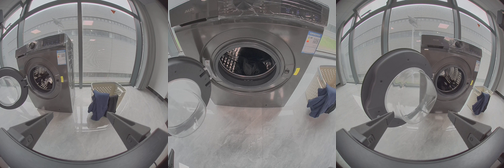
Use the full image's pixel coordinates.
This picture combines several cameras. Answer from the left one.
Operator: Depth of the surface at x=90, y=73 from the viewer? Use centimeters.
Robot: 128.0
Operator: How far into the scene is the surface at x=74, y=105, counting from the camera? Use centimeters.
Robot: 79.9
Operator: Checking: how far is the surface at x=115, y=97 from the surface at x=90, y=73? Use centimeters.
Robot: 86.6
